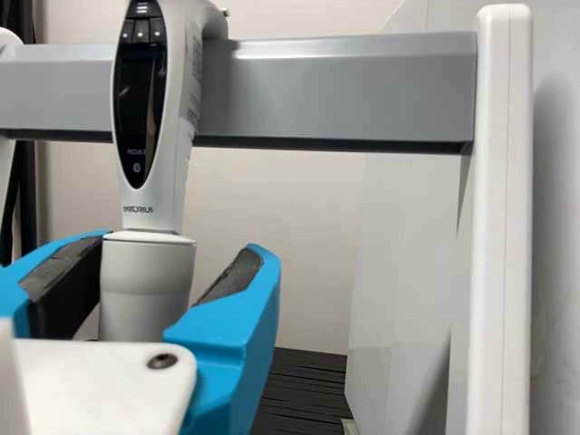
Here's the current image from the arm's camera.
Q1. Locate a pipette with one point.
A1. 149,118

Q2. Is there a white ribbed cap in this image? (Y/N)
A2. N.

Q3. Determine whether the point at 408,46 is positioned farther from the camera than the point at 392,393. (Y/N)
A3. N.

